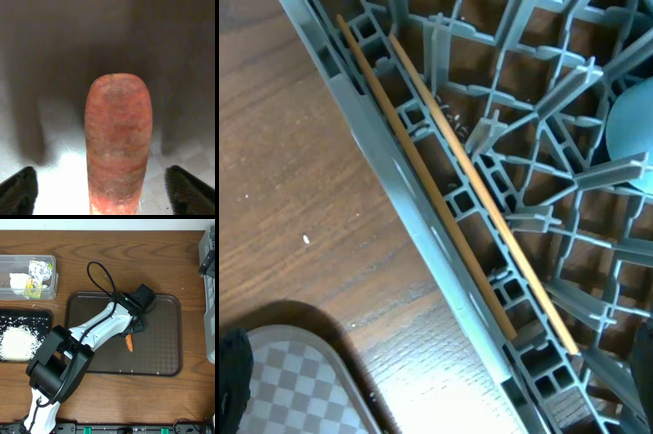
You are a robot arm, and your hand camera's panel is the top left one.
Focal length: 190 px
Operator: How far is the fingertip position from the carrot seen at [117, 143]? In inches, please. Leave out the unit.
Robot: 1.2
